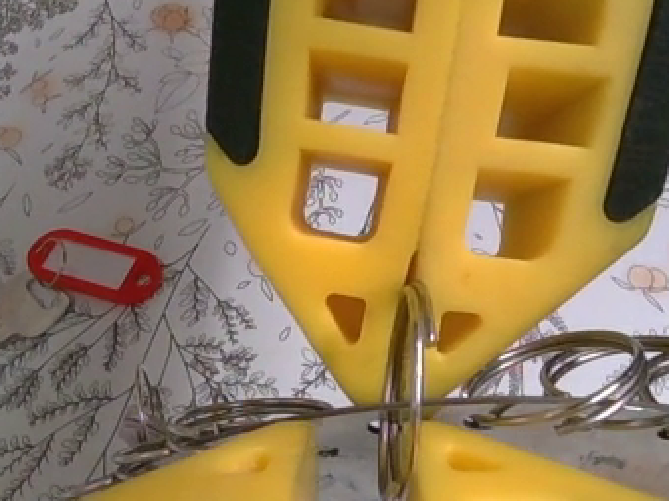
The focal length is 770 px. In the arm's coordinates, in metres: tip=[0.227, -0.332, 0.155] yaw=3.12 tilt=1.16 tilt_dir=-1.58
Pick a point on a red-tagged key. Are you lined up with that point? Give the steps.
Red-tagged key: at (143, 282)
Where the gripper would land if lowered vertically: (362, 484)
Error right in the image ≈ -0.078 m
Error up in the image ≈ 0.112 m
Image right, in the arm's axes = (cos(yaw), sin(yaw)) = (cos(3.12), sin(3.12)) = (-1.000, 0.022)
Image up, in the arm's axes = (-sin(yaw), cos(yaw)) = (-0.022, -1.000)
Move = error right × image right + error up × image up = -0.078 × (-1.000, 0.022) + 0.112 × (-0.022, -1.000) = (0.076, -0.114) m
Goal = tip + move = (0.227, -0.332) + (0.076, -0.114) = (0.303, -0.446) m
Length of the move = √(0.076² + (-0.114)²) = 0.137 m
Lined up (within 0.02 m)? 0.137 ≥ 0.02, so no
